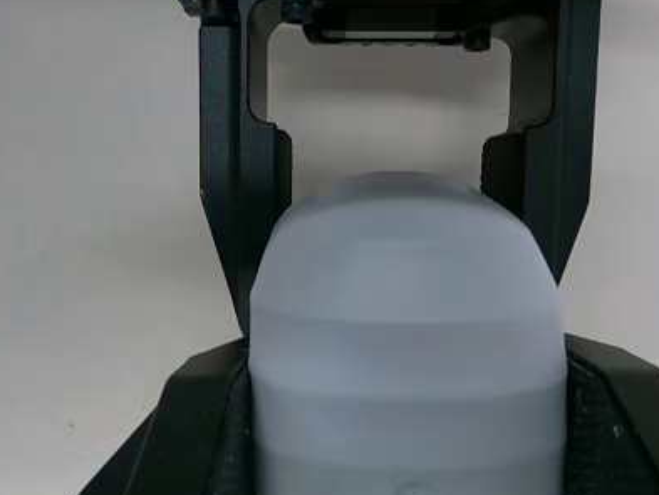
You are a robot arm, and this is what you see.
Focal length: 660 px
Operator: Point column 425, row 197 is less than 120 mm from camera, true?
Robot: Yes.
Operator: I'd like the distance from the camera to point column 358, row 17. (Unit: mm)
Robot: 131 mm.
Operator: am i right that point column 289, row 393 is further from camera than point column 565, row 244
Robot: No.
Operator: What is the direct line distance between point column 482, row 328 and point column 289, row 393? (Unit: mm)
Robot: 24 mm.
